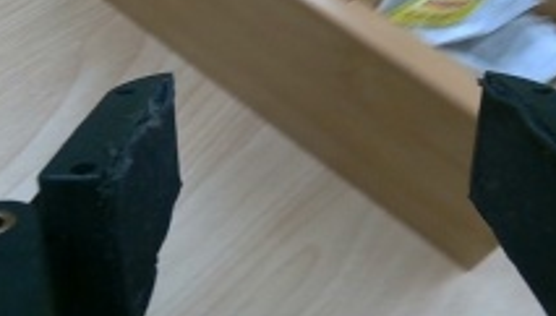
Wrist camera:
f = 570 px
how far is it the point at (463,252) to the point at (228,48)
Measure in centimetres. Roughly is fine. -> 11 cm
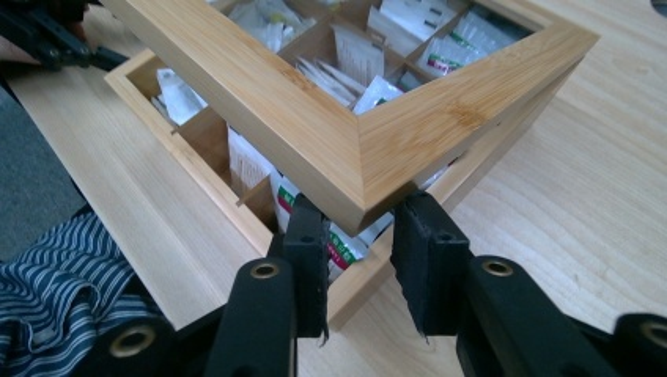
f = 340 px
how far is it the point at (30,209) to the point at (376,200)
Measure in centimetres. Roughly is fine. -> 126 cm
